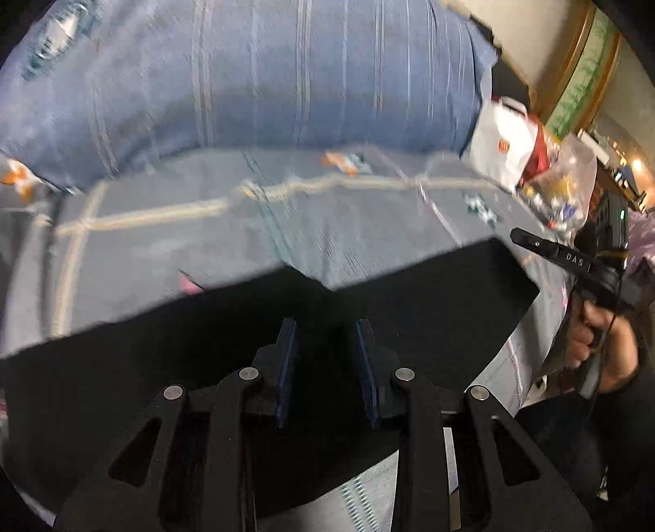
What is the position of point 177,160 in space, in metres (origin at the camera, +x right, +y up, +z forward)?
(-0.199, 0.145, 0.276)

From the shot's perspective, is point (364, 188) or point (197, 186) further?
point (364, 188)

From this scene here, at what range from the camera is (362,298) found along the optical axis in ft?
0.600

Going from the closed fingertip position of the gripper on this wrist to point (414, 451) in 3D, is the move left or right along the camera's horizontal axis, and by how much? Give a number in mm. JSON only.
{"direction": "right", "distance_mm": 22}

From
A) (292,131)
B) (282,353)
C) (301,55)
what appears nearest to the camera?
(282,353)

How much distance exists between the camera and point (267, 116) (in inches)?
12.32

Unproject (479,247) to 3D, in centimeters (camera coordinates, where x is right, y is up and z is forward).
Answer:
(19.4, 2.6, 27.4)

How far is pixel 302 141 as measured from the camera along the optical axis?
0.376 metres

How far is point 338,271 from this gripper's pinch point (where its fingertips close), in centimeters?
8.6

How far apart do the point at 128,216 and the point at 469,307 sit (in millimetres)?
352

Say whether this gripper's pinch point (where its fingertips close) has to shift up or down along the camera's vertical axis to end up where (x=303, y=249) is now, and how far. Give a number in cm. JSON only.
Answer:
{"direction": "up", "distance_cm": 5.0}

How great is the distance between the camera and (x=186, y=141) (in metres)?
0.276

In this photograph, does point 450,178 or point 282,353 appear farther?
point 450,178

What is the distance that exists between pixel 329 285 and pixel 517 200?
0.597m

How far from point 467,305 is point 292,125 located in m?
0.343

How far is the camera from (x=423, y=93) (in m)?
0.405

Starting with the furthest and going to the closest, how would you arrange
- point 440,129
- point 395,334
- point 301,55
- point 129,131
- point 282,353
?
point 440,129 → point 301,55 → point 129,131 → point 395,334 → point 282,353

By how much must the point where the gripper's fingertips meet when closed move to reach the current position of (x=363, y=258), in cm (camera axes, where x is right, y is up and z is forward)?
(3.5, 4.3, 9.6)

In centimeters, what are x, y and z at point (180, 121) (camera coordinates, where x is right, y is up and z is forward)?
(-18.9, 19.1, 25.0)

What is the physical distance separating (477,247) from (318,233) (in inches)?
7.88

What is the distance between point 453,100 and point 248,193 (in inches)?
21.62

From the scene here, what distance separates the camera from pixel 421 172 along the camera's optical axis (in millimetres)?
385

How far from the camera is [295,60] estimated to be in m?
0.272

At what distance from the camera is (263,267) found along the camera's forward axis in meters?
0.195

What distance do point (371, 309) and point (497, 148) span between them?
604 millimetres

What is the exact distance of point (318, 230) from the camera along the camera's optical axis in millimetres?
234

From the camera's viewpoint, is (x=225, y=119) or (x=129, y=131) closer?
(x=129, y=131)
